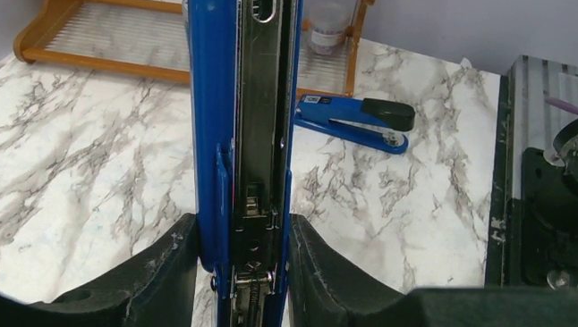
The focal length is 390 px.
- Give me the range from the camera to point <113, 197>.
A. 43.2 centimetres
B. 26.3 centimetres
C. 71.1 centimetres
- A
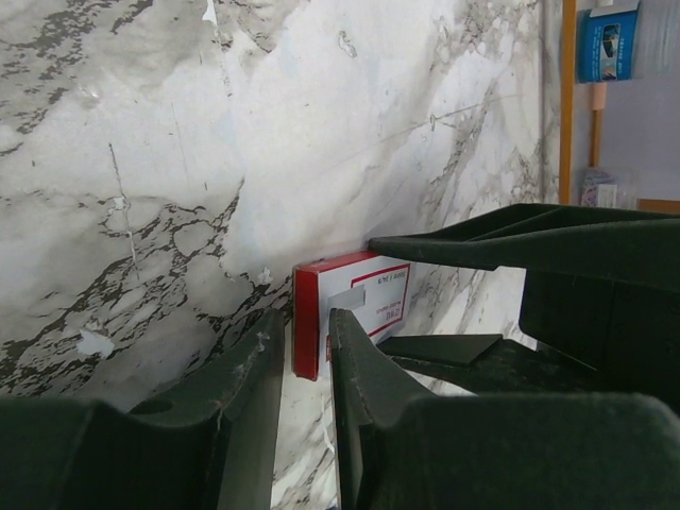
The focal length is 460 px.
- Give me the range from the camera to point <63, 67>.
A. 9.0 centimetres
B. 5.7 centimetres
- A
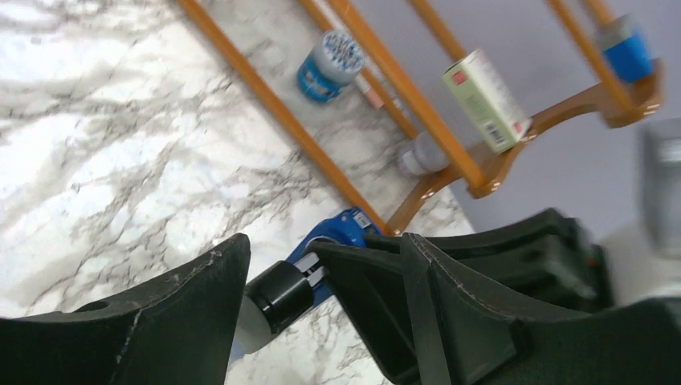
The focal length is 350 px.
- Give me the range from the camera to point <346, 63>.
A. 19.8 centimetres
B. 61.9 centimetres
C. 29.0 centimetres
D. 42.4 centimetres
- D
